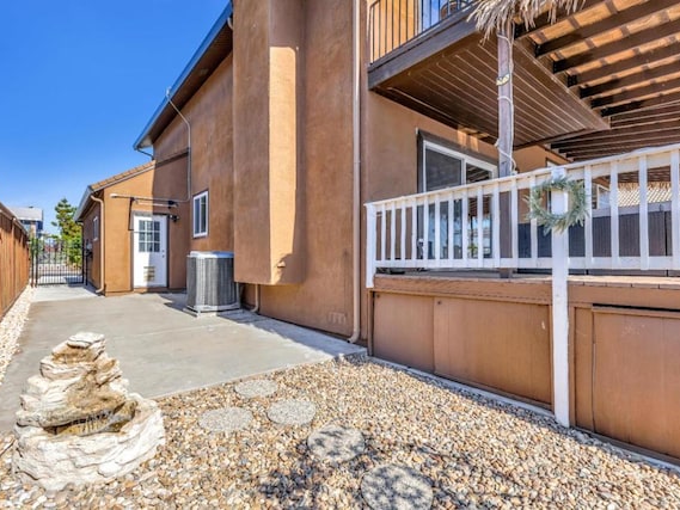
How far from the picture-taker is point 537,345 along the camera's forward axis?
117 inches

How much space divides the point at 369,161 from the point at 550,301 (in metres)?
2.95

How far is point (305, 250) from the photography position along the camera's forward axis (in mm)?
5839

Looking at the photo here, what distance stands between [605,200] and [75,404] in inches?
320

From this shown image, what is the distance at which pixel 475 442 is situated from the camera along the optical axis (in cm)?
240

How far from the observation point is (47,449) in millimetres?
1890

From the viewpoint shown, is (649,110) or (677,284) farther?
(649,110)

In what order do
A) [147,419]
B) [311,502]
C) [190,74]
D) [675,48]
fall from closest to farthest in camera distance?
[311,502] → [147,419] → [675,48] → [190,74]

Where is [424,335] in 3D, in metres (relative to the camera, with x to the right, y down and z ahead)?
(0.95, 0.90, 3.87)

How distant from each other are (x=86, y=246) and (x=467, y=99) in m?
14.7

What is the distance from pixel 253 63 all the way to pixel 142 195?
6.09 m

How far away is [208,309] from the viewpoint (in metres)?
6.79

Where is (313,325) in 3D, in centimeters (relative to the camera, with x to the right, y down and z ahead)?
(-44, 117, 567)

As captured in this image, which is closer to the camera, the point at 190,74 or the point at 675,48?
the point at 675,48

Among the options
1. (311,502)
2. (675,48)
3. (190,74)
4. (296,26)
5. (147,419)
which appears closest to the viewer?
(311,502)

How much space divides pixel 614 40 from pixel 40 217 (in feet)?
183

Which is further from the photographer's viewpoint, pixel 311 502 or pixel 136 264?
pixel 136 264

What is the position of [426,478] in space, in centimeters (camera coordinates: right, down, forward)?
(50, 131, 202)

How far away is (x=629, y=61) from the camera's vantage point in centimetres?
447

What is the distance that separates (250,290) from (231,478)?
18.5 feet

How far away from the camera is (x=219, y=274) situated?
702 cm

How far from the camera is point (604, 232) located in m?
2.99

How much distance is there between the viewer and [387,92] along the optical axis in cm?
501
